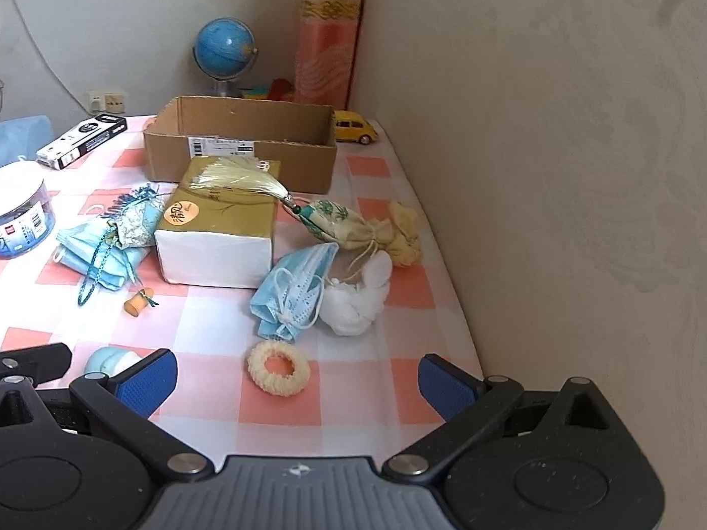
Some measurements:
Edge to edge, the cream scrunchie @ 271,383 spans 4 cm.
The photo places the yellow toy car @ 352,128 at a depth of 55 cm.
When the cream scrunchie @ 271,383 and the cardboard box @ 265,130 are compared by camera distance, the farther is the cardboard box.
